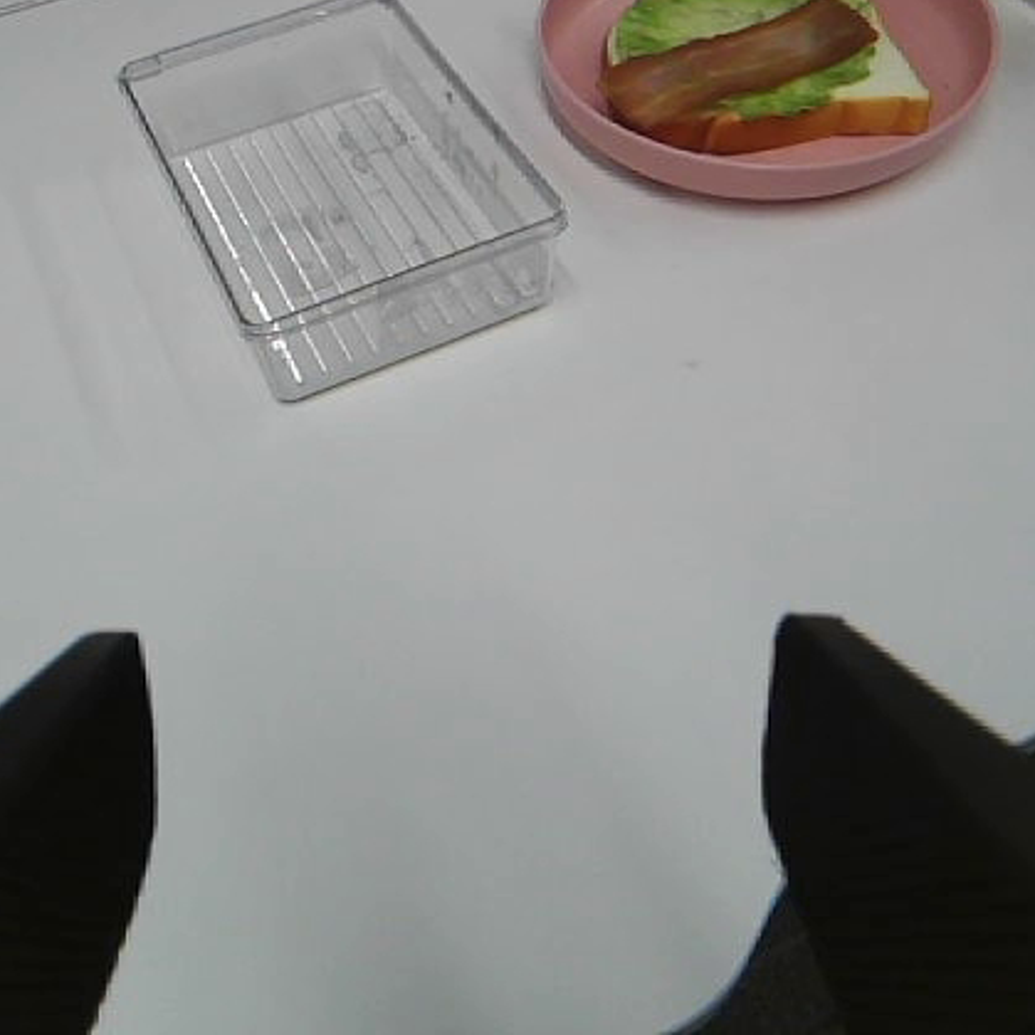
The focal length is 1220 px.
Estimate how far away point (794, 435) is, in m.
0.450
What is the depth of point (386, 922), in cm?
34.7
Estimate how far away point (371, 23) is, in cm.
57.9
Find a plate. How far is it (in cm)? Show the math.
Pixel: (934, 11)
Endpoints: (542, 53), (996, 53)
Size in pixels = 996 - 542 = 454 px
True size ≈ 20.4 cm
Depth = focal length * true size / size in pixels = 1220 * 20.4 / 454 = 54.8 cm
